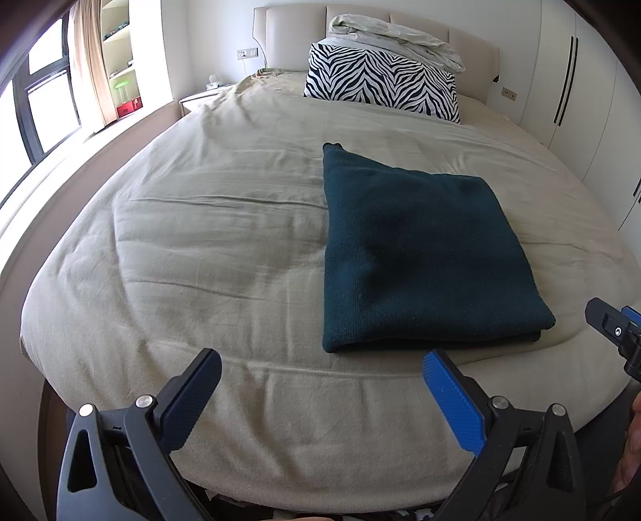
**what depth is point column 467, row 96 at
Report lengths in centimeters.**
131 centimeters.

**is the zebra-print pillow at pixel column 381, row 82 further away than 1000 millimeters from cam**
No.

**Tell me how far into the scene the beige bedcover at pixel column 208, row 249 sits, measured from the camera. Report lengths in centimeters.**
25 centimeters.

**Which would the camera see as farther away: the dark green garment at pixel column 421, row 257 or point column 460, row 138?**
Point column 460, row 138.

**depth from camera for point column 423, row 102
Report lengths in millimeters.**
666 millimeters.

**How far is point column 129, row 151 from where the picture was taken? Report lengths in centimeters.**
100 centimeters.

